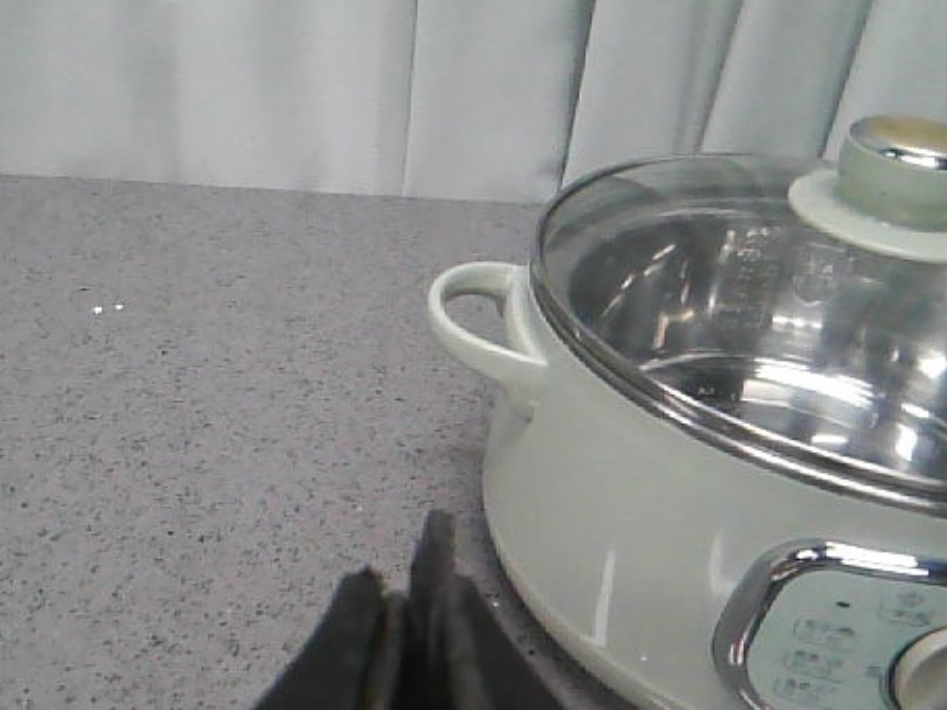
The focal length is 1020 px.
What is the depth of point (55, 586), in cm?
40.4
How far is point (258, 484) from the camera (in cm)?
46.5
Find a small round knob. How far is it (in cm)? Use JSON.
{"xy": [908, 171], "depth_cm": 32.0}
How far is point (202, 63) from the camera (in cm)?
67.9
